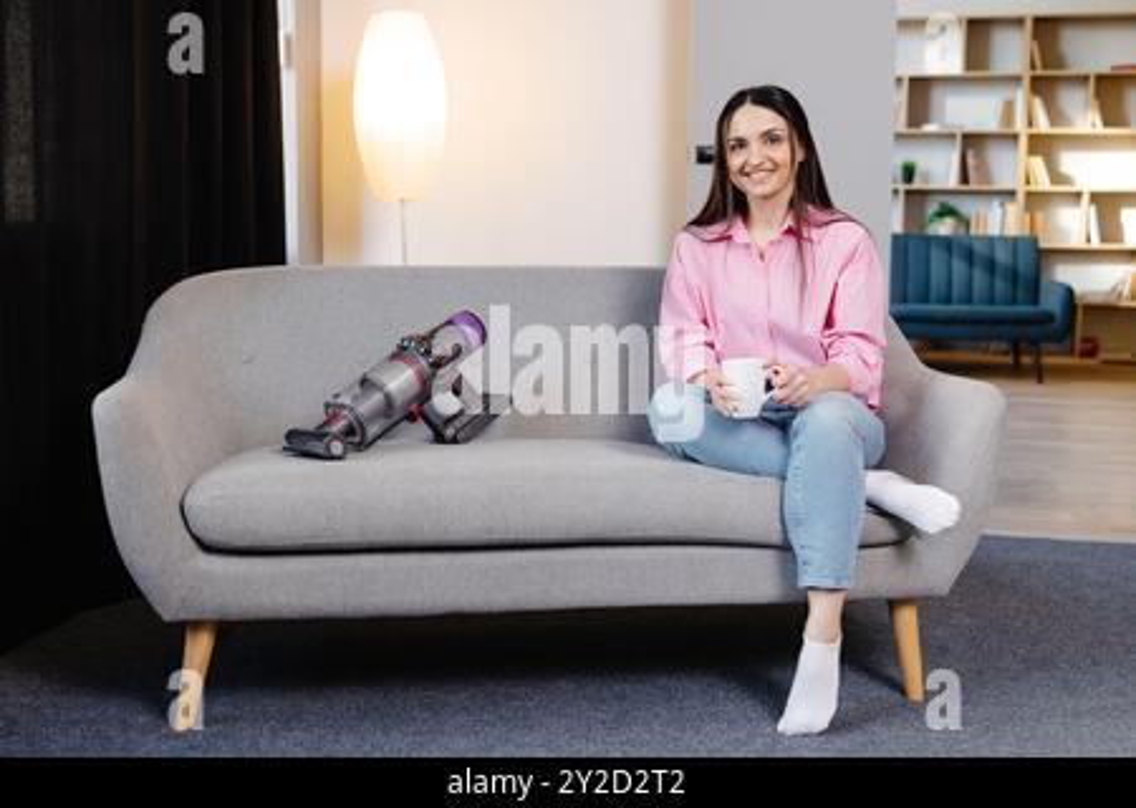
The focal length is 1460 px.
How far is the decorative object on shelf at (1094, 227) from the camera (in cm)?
847.7
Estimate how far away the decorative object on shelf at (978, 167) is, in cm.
860.2
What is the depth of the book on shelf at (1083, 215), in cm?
847.7
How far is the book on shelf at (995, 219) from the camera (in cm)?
857.0
